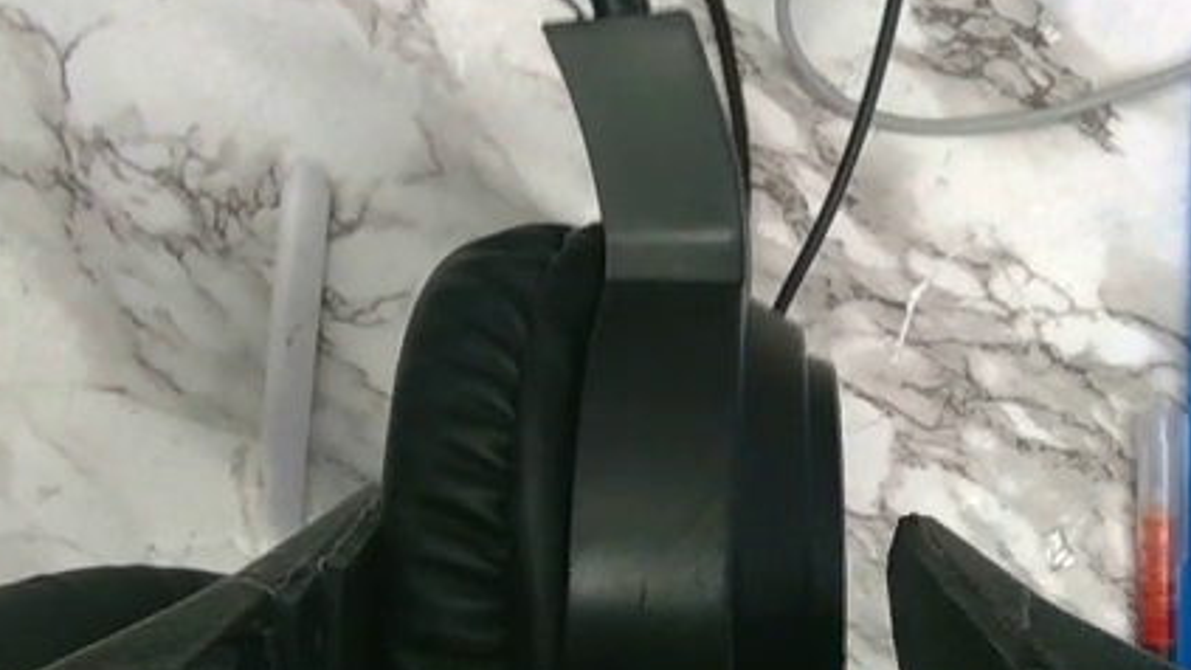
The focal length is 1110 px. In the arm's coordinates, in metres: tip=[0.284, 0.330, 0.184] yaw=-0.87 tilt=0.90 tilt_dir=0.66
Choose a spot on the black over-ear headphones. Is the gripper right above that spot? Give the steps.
Black over-ear headphones: pixel (598, 572)
Spot straight below the gripper: (660, 543)
Offset right in the image ≈ -0.006 m
Offset up in the image ≈ 0.000 m
Image right, in the arm's axes = (cos(yaw), sin(yaw)) = (cos(-0.87), sin(-0.87)) = (0.645, -0.764)
Image up, in the arm's axes = (-sin(yaw), cos(yaw)) = (0.764, 0.645)
Move = offset right × image right + offset up × image up = -0.006 × (0.645, -0.764) + 0.000 × (0.764, 0.645) = (-0.004, 0.005) m
Goal = tip + move = (0.284, 0.330) + (-0.004, 0.005) = (0.280, 0.335) m
Length of the move = √((-0.004)² + 0.005²) = 0.006 m
Lined up (within 0.02 m)? 0.006 < 0.02, so yes
